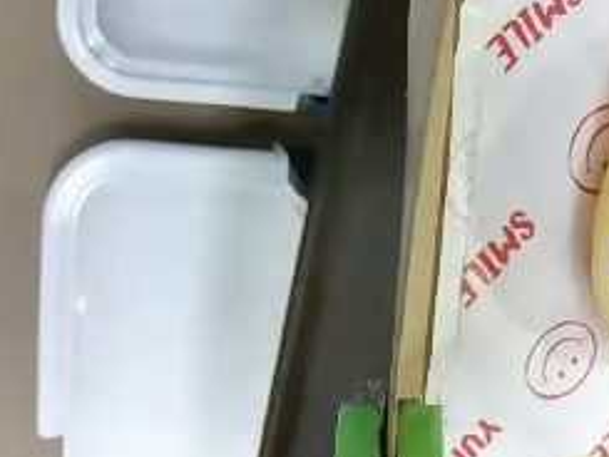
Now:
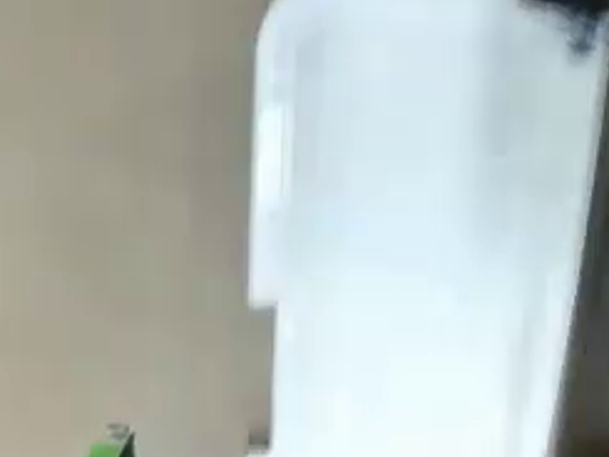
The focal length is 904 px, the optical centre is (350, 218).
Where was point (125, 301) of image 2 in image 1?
out of view
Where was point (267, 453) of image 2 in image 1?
out of view
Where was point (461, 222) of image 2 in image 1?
[233, 363]
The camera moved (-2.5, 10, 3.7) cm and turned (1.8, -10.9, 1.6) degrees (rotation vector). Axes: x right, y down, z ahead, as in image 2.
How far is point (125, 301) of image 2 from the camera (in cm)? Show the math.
Same point in image 1: out of view, so can't triangulate
Depth by eye ~ 49.4 cm
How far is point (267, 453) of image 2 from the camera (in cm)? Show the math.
Same point in image 1: out of view, so can't triangulate
Depth by eye ~ 50.8 cm
